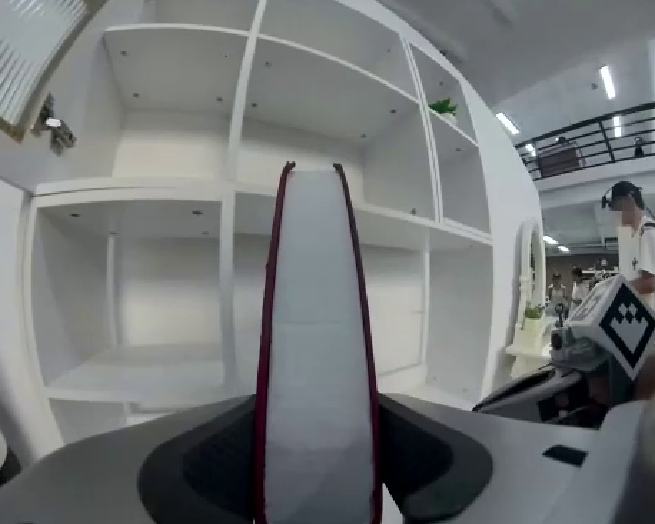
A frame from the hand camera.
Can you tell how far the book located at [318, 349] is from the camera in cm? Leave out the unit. 8.1
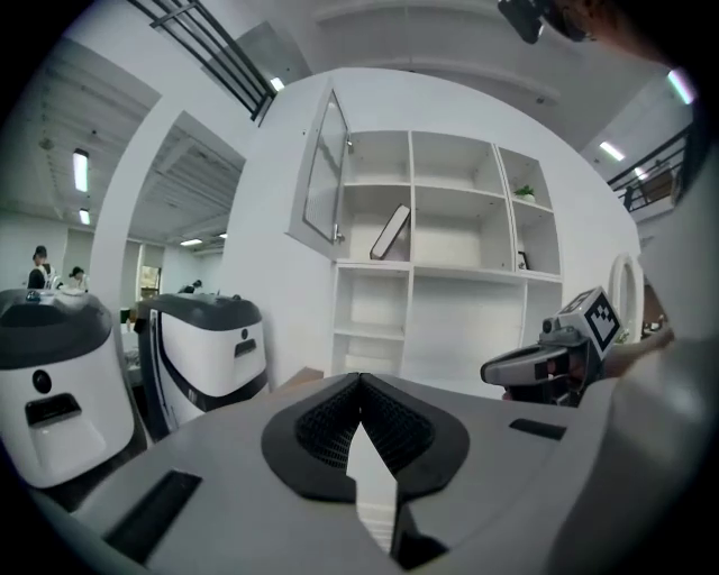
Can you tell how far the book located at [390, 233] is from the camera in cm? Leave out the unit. 57.5
